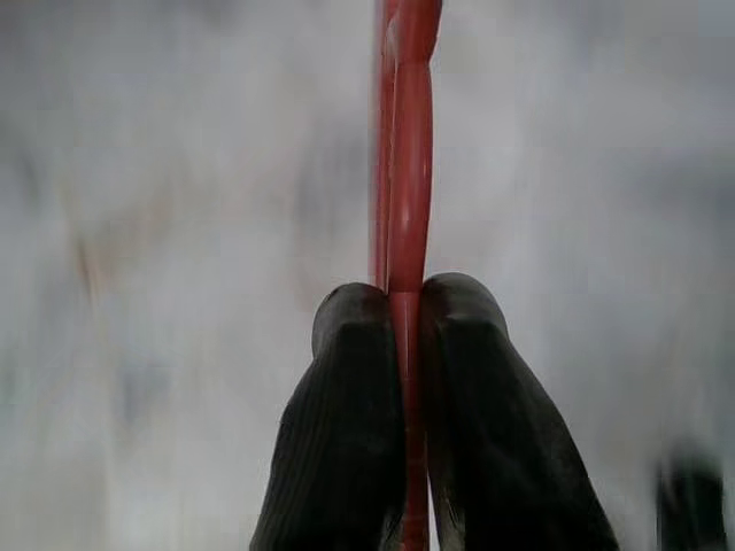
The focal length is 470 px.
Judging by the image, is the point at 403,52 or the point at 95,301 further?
the point at 95,301

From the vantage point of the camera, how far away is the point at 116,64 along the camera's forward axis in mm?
802

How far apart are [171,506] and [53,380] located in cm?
28.8

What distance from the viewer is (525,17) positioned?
0.77 meters

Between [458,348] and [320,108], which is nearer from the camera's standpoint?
[458,348]

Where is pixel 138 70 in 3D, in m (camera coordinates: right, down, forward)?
(-0.404, -0.357, 0.796)

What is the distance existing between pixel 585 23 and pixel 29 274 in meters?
1.02

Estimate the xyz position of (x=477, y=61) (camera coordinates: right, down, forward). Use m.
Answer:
(0.171, -0.350, 0.752)

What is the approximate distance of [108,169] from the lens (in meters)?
0.78

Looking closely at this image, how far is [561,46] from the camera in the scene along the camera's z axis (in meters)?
0.76

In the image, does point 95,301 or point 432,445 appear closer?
point 432,445

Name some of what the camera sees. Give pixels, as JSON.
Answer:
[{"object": "red hanger", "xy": [404, 138]}]

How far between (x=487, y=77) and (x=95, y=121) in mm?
664

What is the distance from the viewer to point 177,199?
2.487 ft

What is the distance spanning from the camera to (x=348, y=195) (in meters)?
0.72

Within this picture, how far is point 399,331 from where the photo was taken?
0.279 feet

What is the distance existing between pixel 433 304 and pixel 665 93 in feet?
2.91

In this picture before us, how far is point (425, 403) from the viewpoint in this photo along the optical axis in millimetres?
77
